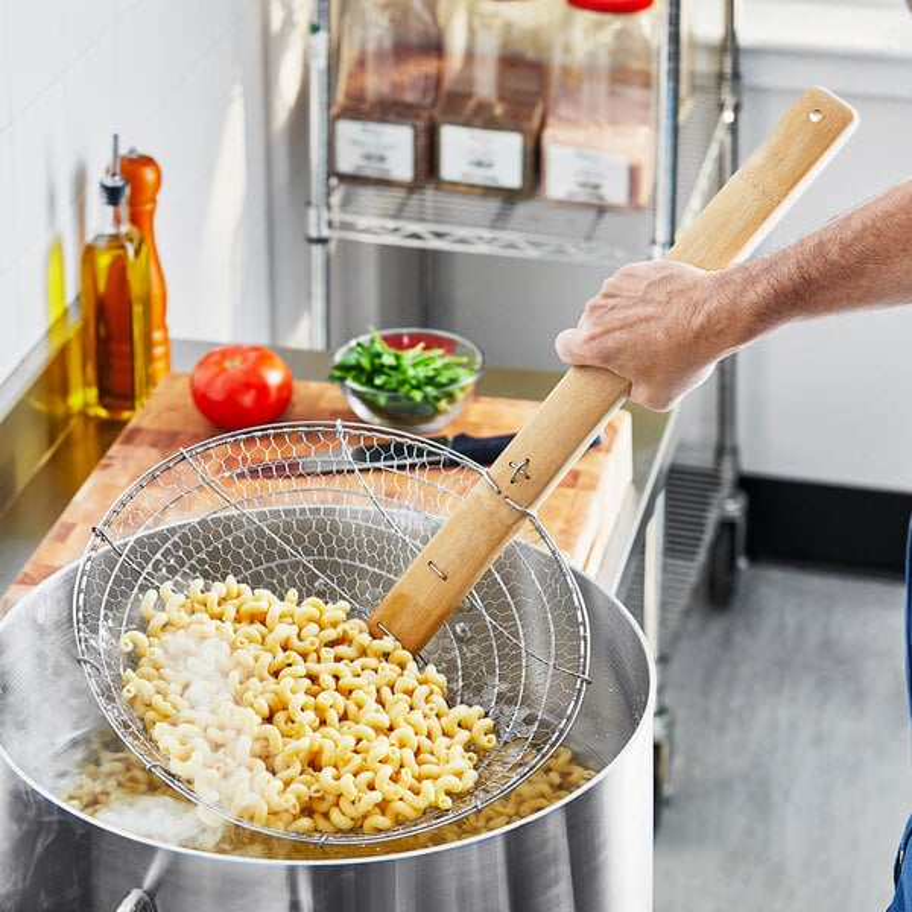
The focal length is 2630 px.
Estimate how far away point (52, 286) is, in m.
2.355
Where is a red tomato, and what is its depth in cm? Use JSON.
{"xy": [240, 385], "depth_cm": 232.1}
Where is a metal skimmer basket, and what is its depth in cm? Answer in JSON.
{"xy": [342, 555], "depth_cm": 205.3}
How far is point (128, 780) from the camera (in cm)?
185.8
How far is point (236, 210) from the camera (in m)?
2.802
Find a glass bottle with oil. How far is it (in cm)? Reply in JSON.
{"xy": [116, 309], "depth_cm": 233.9}
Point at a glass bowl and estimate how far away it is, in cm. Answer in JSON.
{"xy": [399, 388], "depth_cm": 234.7}
